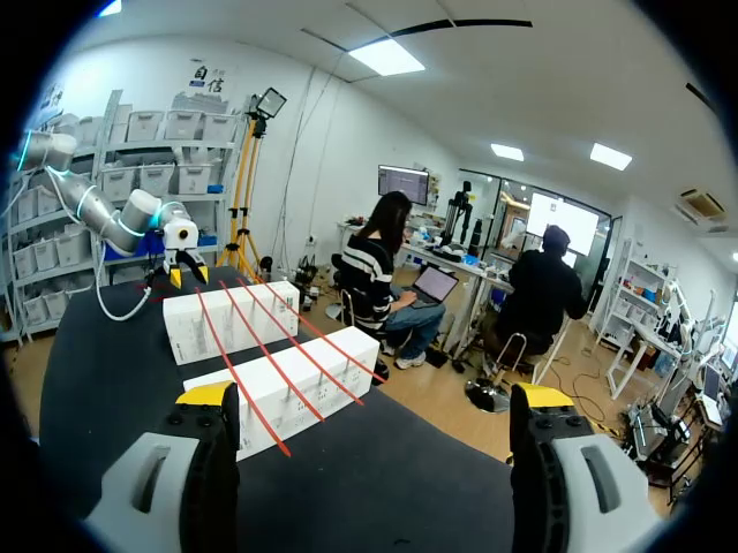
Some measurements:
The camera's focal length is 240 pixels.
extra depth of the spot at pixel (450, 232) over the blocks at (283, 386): 3.59 meters
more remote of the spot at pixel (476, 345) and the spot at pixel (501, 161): the spot at pixel (501, 161)
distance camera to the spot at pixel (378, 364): 1.63 meters
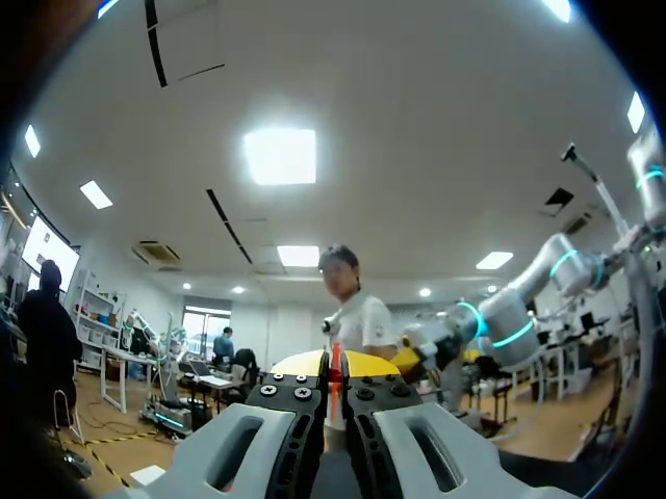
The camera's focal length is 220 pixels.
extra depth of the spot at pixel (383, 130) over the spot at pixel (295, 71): 0.48 meters
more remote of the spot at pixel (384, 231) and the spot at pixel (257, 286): the spot at pixel (257, 286)
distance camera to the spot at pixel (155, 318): 3.84 meters
